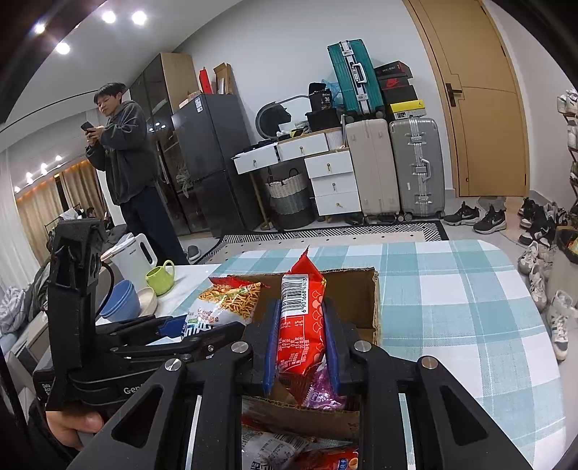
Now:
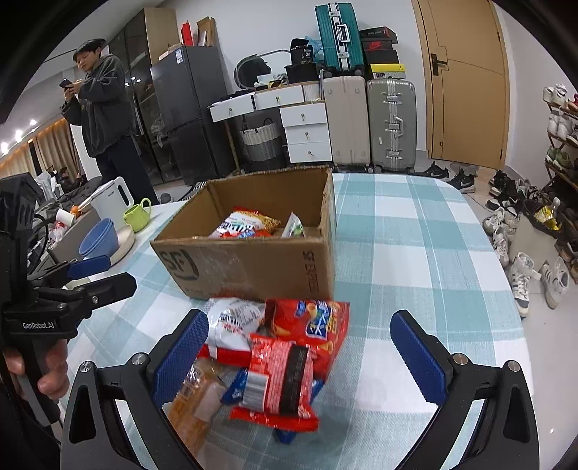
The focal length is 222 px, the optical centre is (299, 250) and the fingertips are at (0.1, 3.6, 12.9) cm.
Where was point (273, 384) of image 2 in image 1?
out of view
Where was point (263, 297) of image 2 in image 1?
[301, 431]
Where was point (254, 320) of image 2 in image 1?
[289, 459]
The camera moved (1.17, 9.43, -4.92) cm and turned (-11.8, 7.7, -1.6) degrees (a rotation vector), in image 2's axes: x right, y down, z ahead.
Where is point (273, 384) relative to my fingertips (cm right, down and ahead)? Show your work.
In image 1: out of view, so can't triangulate
Estimated depth ~ 14.8 cm
Right of the camera ~ -2.0 cm
Down from the camera ~ 10.3 cm
From the fingertips = (right, down, depth) - fingertips = (-2.0, 10.3, 14.8) - (0.1, 3.6, 12.9) = (-2.1, 6.7, 1.9) cm
Would closing now pinch that exact spot? no
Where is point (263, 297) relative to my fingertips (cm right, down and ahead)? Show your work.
In image 1: (301, 431)
Lens distortion: too large to triangulate
Estimated depth ~ 26.5 cm
Right of the camera ~ -4.3 cm
Down from the camera ~ 5.8 cm
From the fingertips = (right, down, depth) - fingertips = (-4.3, 5.8, 26.5) - (0.1, 3.6, 12.9) = (-4.4, 2.2, 13.6) cm
Would closing now pinch that exact spot? no
